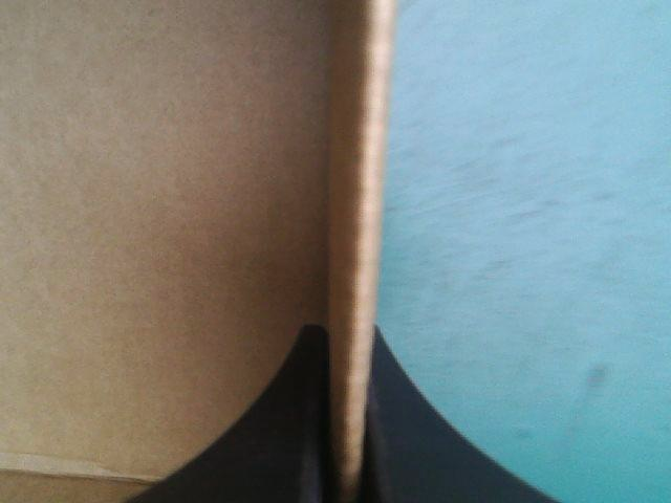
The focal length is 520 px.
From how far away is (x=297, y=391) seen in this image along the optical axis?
0.089 meters

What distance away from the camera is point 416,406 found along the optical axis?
8.6 centimetres

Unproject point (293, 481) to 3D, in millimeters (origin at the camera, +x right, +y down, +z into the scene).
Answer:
(-5, 31, 63)

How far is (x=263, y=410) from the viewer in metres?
0.083

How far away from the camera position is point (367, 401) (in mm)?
86

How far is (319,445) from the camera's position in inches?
2.96

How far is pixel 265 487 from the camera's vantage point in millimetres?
61

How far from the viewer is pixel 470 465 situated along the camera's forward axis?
0.223 ft

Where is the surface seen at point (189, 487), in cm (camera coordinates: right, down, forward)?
(-1.7, 3.0, 6.1)

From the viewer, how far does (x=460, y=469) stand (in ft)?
0.220

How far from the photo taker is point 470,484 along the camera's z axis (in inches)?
2.49
